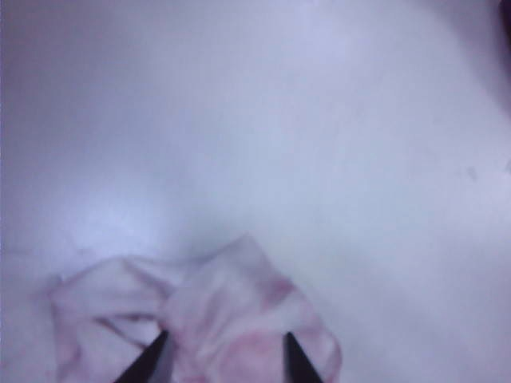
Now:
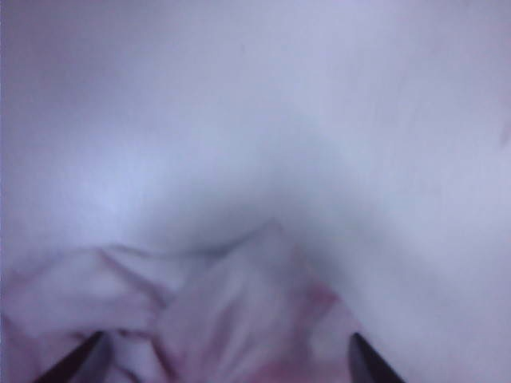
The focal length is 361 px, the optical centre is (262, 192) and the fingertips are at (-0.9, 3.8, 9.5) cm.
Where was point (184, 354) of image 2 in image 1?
[184, 332]
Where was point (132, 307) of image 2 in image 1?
[145, 298]
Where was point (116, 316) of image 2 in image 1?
[134, 304]
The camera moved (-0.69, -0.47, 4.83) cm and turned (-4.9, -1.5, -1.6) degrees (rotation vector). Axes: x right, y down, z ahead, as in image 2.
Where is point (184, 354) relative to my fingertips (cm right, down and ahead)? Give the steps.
Same point in image 1: (184, 332)
Lens distortion: small
With the camera's turn undone = (184, 332) rotated by (4.9, 1.5, 1.6) degrees = (193, 295)
Parallax in y = 295 - 354 = -59 px
Pixels from centre = 295 - 192 = 103 px
Depth = (focal length * move down - pixels from centre * move ahead) / parallax = (361 * (-0.47) - 103 * 4.83) / (-59) = (-169.67 - 497.49) / (-59) = -667.16 / (-59) = 11.3 cm
Right of the camera = (x - centre x) * depth / focal length = (184 - 262) * 11.3 / 361 = -2.4 cm
Down from the camera = (y - centre y) * depth / focal length = (354 - 192) * 11.3 / 361 = 5.1 cm
Offset = (right, down, depth) - fingertips = (-2.4, 5.1, 11.3) - (-0.9, 3.8, 9.5) = (-1.5, 1.3, 1.8) cm
Is that point where the fingertips would close? no
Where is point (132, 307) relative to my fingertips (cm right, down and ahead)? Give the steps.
Same point in image 1: (145, 298)
Lens distortion: small
With the camera's turn undone = (145, 298) rotated by (4.9, 1.5, 1.6) degrees = (155, 261)
Parallax in y = 261 - 307 = -46 px
Pixels from centre = 261 - 192 = 69 px
Depth = (focal length * move down - pixels from centre * move ahead) / parallax = (361 * (-0.47) - 69 * 4.83) / (-46) = (-169.67 - 333.27) / (-46) = -502.94 / (-46) = 10.9 cm
Right of the camera = (x - centre x) * depth / focal length = (132 - 262) * 10.9 / 361 = -3.9 cm
Down from the camera = (y - centre y) * depth / focal length = (307 - 192) * 10.9 / 361 = 3.5 cm
Offset = (right, down, depth) - fingertips = (-3.9, 3.5, 10.9) - (-0.9, 3.8, 9.5) = (-3.0, -0.3, 1.4) cm
Is that point where the fingertips would close? maybe
